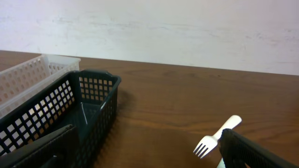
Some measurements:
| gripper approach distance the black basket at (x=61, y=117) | 19.1 centimetres |
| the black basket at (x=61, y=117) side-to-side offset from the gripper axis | 18.7 centimetres to the left |
